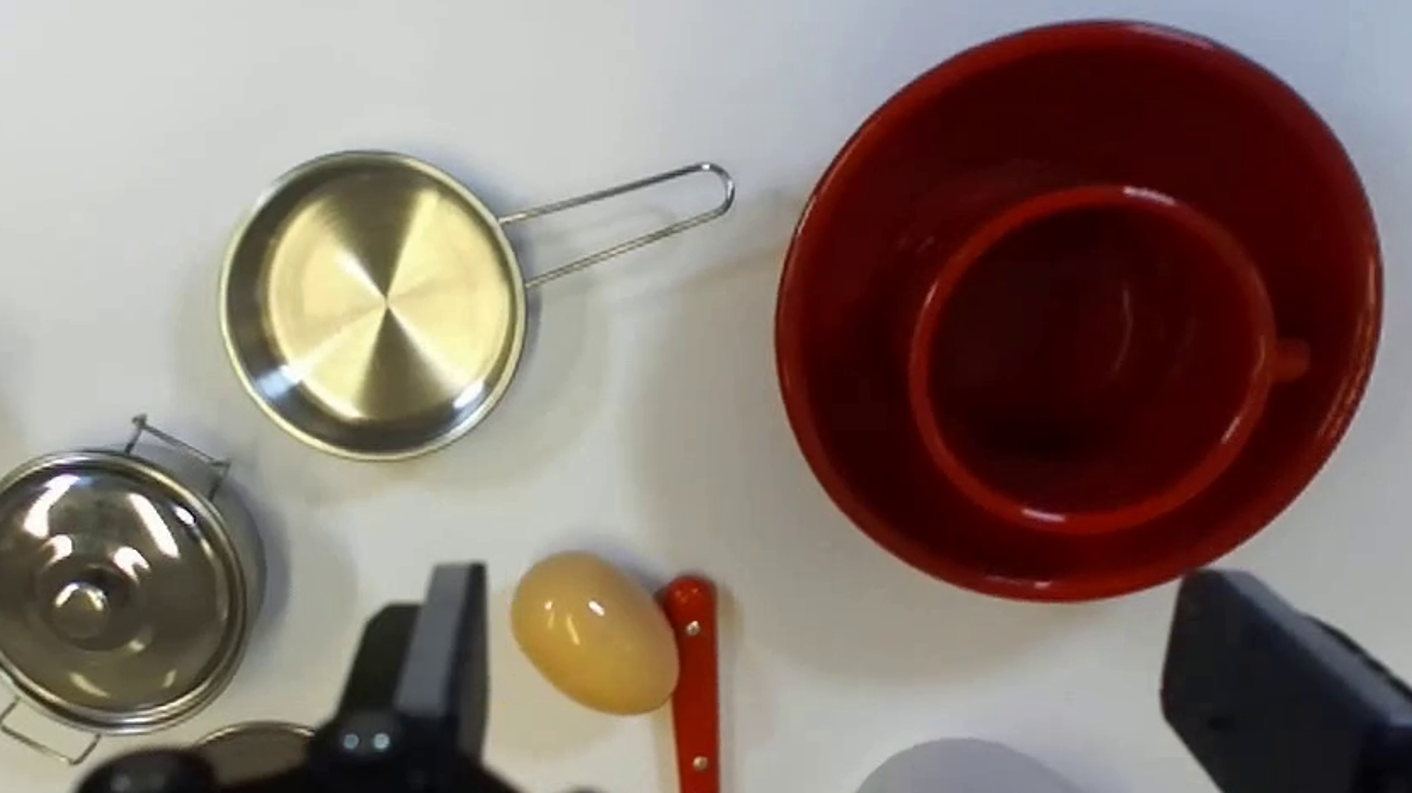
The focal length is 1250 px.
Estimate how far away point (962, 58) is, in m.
0.35
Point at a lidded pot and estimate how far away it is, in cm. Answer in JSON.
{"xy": [101, 589], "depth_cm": 41.5}
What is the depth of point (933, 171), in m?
0.38
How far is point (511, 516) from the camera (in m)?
0.44
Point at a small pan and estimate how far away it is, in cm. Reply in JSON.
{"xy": [385, 305], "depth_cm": 41.2}
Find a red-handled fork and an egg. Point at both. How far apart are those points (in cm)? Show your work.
Red-handled fork: at (694, 693), depth ≈ 43.5 cm
Egg: at (597, 632), depth ≈ 40.5 cm
Gap in the image plane ≈ 4.2 cm
Depth gap = 43.5 − 40.5 = 3.0 cm
Distance = √(gap in the image plane² + depth gap²) = √(4.2² + 3.0²) = 5.2 cm
